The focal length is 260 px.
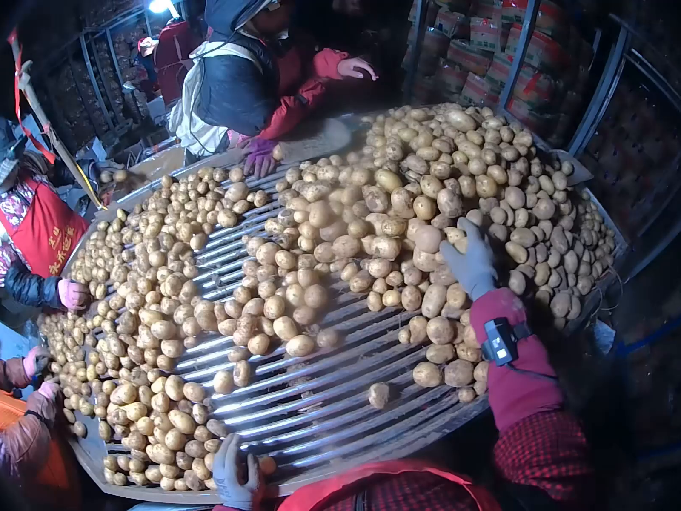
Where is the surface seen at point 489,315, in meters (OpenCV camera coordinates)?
(0.232, 0.094, 0.353)

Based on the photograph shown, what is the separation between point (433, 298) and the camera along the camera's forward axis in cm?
51.9

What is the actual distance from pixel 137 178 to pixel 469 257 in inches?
53.99

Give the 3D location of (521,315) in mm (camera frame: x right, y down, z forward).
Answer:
(278, 92, 326)

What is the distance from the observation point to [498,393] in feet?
0.95

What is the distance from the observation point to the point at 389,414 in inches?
17.42

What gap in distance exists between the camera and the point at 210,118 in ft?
2.14

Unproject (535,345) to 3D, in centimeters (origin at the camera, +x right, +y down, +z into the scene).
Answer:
(28.5, 13.1, 28.9)

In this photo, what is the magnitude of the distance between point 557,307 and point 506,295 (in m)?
0.27

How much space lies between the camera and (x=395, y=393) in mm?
455

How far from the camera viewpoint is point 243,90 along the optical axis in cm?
56.4

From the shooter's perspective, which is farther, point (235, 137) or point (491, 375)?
point (235, 137)

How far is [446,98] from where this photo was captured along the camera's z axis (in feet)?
5.36

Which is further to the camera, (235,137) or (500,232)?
(235,137)

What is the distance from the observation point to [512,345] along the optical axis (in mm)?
304

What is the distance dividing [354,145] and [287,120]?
0.23 metres

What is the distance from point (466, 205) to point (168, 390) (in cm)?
77.0

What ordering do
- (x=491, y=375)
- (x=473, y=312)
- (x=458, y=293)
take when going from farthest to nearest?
(x=458, y=293), (x=473, y=312), (x=491, y=375)

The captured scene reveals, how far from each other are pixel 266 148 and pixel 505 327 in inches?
32.85

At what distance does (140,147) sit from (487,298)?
2656mm

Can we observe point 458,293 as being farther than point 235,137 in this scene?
No

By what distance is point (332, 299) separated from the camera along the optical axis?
565 mm

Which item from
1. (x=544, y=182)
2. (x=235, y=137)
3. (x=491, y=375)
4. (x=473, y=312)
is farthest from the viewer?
(x=235, y=137)
